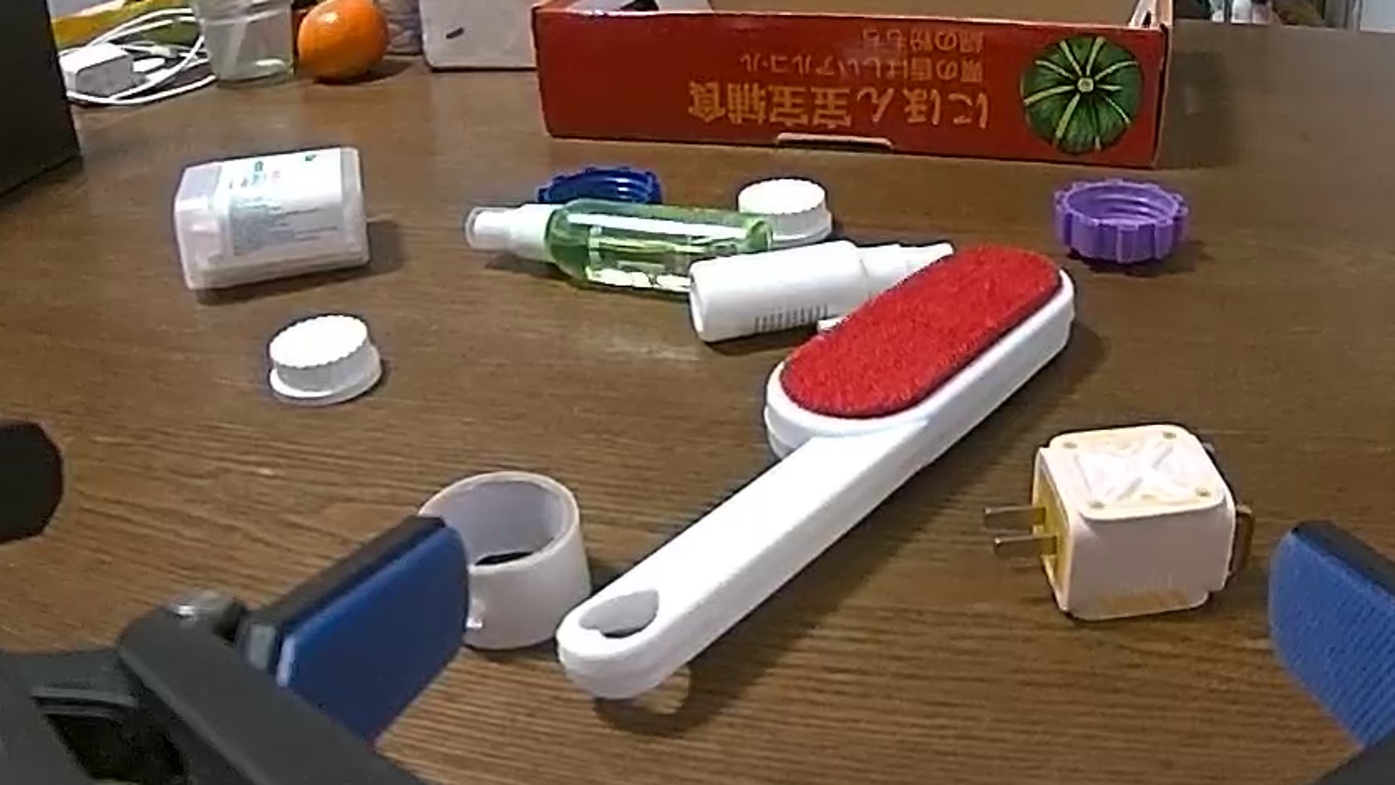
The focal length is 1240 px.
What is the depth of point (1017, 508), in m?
0.343
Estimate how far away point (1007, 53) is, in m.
0.581
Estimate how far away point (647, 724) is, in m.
0.265
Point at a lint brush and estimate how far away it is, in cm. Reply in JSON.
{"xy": [856, 453], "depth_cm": 32.9}
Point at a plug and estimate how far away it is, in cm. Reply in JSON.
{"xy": [1130, 520], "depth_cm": 28.5}
